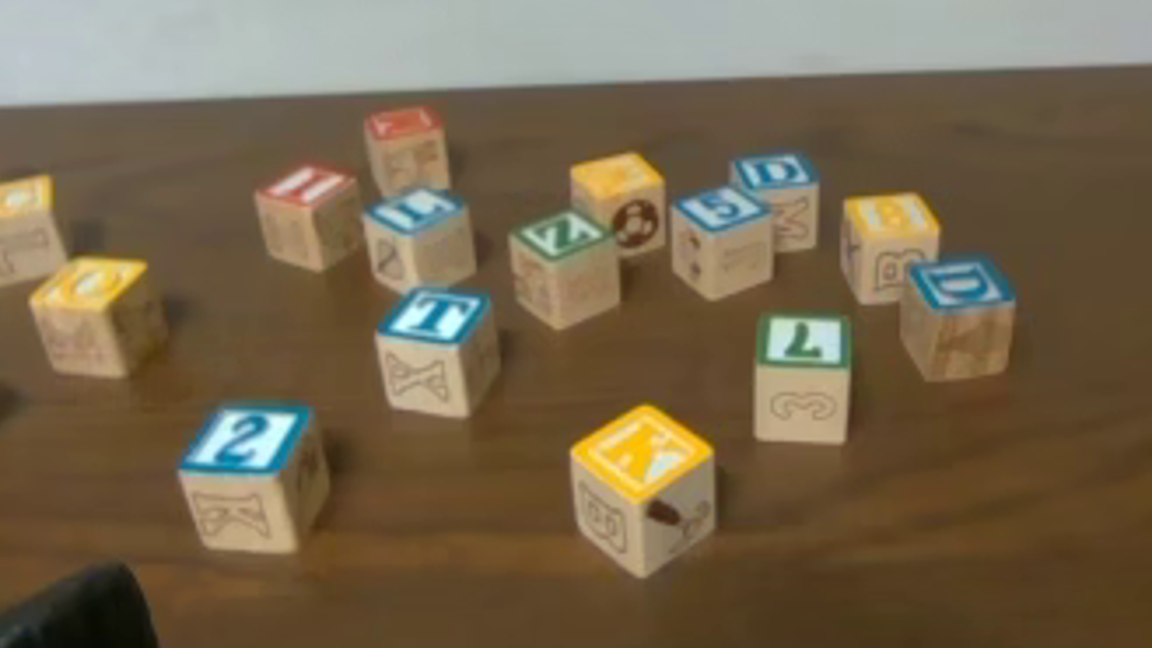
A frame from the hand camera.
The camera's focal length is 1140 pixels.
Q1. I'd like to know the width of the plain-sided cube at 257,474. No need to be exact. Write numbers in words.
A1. four centimetres

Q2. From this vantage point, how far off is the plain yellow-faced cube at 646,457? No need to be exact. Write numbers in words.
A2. thirty-two centimetres

